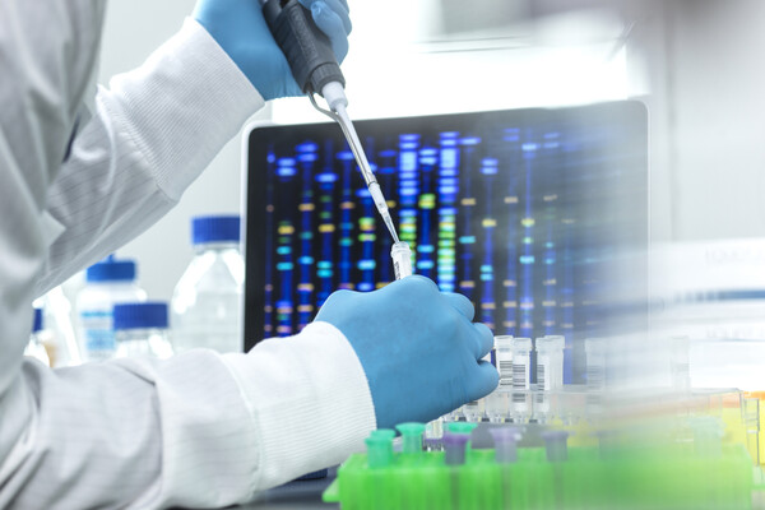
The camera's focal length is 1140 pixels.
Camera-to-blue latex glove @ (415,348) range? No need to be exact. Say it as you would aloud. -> twenty-five inches
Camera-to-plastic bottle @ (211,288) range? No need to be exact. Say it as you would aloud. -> forty-four inches
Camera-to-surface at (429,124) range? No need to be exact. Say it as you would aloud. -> thirty-five inches
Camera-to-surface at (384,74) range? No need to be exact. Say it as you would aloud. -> forty-four inches
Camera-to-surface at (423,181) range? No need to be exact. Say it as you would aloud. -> thirty-five inches
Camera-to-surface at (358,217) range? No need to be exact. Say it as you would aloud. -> thirty-five inches
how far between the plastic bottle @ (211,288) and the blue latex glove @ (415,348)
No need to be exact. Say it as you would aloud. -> twenty-one inches
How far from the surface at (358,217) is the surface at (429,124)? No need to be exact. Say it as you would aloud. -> four inches
